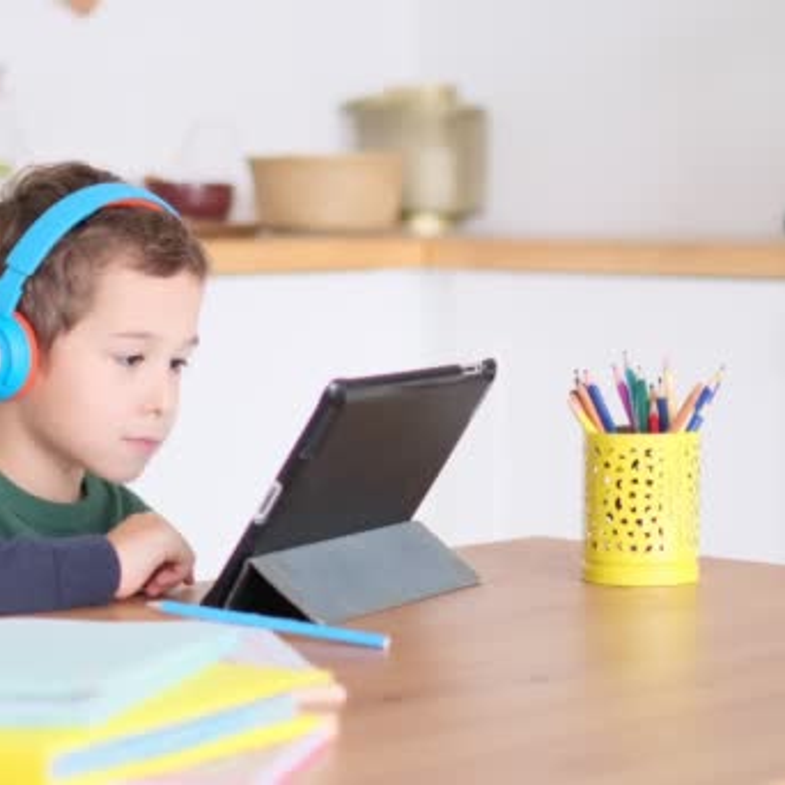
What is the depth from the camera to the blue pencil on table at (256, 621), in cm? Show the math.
Edges: (151, 605), (391, 644)
True size parallel to the image plane ~ 15.7 cm
Size in pixels = sqrt((391 - 151)**2 + (644 - 605)**2) = 243 px
Focal length ~ 3160 px
Distance = focal length * true size / size in pixels = 3160 * 15.7 / 243 = 204.2 cm
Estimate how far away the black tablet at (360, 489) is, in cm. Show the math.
Edges: (204, 603), (496, 362)
True size parallel to the image plane ~ 25.6 cm
Size in pixels = sqrt((496 - 204)**2 + (603 - 362)**2) = 379 px
Distance = focal length * true size / size in pixels = 3160 * 25.6 / 379 = 213.4 cm
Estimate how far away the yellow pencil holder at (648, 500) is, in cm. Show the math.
Edges: (642, 434), (642, 587)
True size parallel to the image plane ~ 10.8 cm
Size in pixels = 587 - 434 = 153 px
Distance = focal length * true size / size in pixels = 3160 * 10.8 / 153 = 223.1 cm
